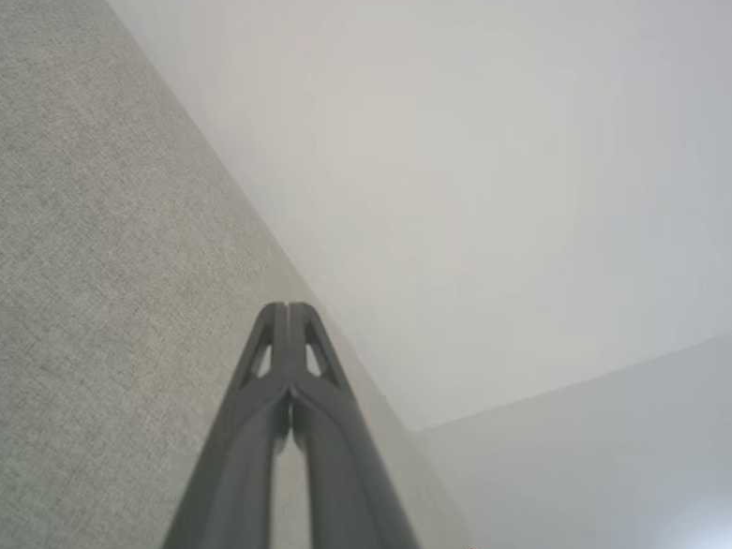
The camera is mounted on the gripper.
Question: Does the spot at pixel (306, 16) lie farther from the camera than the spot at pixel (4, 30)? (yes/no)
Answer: yes

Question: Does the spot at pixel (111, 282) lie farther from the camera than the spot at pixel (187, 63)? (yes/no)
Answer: no

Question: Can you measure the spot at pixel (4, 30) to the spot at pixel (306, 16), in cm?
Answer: approximately 38 cm

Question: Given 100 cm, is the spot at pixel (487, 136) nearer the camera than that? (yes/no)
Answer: yes

